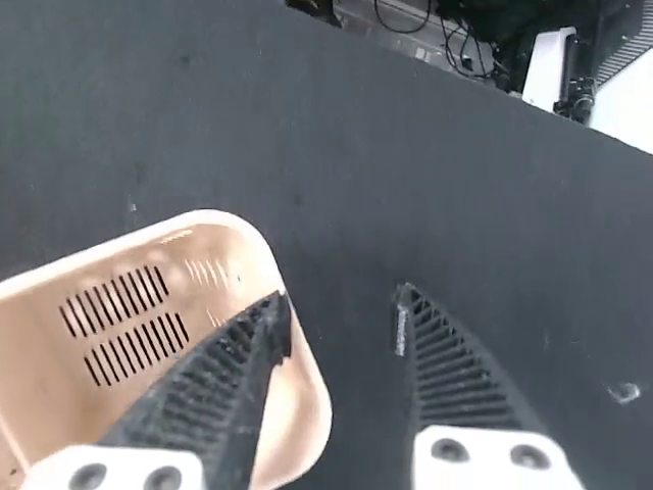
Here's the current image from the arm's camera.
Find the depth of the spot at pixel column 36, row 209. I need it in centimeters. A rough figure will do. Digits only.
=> 26
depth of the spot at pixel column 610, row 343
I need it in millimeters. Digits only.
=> 288
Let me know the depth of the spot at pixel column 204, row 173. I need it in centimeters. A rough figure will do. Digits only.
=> 28
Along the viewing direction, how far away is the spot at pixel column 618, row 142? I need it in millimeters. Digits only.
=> 318
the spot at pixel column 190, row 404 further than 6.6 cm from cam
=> Yes
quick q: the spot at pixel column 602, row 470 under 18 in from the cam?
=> Yes
